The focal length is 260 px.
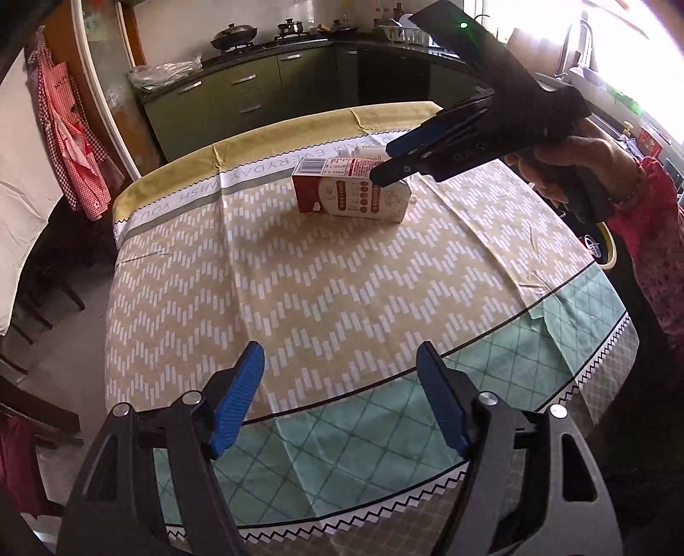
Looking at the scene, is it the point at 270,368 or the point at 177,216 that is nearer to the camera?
the point at 270,368

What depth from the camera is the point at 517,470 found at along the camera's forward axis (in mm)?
123

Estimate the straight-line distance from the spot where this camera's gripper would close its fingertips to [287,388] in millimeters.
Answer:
74

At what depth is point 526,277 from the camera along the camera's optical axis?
8.48 inches

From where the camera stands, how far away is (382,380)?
17.8 centimetres

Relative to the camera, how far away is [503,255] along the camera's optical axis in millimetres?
230

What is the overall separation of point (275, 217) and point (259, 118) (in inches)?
62.25

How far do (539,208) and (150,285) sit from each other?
49.4 cm

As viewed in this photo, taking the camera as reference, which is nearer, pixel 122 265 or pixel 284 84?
pixel 122 265

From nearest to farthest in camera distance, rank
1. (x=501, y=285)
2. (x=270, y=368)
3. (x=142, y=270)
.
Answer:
(x=270, y=368), (x=501, y=285), (x=142, y=270)

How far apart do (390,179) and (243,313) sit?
0.538 feet

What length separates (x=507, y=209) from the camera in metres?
0.27

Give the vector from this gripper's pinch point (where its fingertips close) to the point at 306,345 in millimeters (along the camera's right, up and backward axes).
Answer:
(-25, -15, -65)

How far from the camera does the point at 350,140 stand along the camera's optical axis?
1.213 feet

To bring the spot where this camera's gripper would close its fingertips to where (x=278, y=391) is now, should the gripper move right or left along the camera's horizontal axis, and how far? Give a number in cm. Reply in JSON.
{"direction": "left", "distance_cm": 4.4}

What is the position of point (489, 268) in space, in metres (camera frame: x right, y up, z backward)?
(0.145, 0.012, -0.225)

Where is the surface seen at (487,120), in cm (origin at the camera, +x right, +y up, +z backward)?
(8.5, 9.2, -11.3)

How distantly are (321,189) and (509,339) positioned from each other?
22.1 cm

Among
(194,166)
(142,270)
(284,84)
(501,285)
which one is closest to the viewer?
(501,285)

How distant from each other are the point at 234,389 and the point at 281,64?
1.78 m

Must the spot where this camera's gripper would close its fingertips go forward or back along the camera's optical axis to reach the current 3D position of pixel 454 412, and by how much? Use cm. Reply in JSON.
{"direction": "back", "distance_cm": 5.4}

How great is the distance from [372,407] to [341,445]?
0.04 metres

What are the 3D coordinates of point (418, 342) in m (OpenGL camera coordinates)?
(0.060, -0.048, -0.191)

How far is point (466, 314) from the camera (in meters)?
0.20

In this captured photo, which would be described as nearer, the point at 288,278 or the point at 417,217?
the point at 288,278

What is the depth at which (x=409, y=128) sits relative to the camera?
39.2cm

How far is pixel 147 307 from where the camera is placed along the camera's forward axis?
222mm
